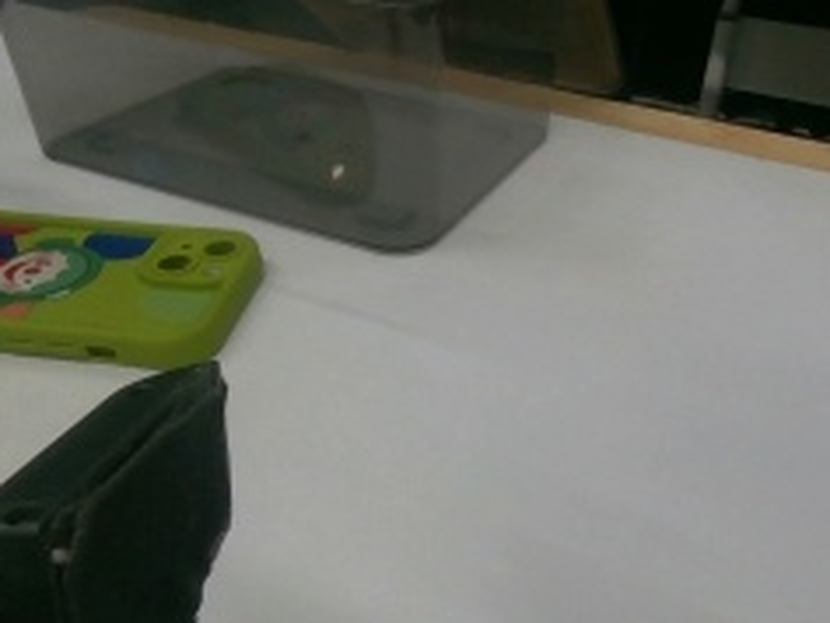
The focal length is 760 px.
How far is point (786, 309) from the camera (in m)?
0.295
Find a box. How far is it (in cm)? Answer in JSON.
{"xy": [271, 78], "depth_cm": 29.1}
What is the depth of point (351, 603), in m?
0.188
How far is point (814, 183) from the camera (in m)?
0.387
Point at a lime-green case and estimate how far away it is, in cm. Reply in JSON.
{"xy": [26, 285], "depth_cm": 27.3}
